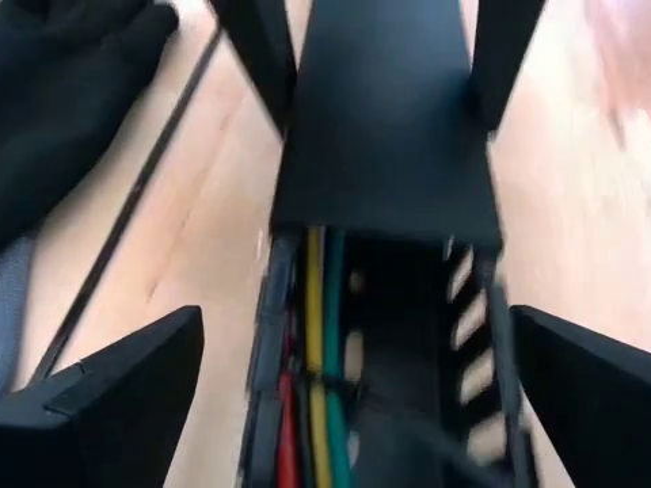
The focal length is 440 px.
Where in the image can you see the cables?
[316,312]

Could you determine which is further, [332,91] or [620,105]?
[620,105]

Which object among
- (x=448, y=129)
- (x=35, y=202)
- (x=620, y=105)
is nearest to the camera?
(x=448, y=129)

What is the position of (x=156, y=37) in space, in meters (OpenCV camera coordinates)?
(-0.074, -0.090, 0.190)

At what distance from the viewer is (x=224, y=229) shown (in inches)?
5.92

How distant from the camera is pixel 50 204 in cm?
14.2

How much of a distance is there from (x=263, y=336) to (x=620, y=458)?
6.4 cm

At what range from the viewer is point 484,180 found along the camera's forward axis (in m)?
0.102

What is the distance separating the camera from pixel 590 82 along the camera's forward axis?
0.208 m

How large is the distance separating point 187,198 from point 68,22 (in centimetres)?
9.8

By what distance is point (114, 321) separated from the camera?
0.130 m

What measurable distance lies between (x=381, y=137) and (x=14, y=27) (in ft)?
0.533

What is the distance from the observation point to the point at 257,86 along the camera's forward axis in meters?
0.114

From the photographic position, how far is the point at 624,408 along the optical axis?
0.071 meters

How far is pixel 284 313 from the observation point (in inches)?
3.43

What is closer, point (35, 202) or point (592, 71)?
point (35, 202)

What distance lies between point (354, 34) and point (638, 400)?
0.113 m

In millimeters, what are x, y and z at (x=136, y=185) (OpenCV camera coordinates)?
(-68, -21, 157)
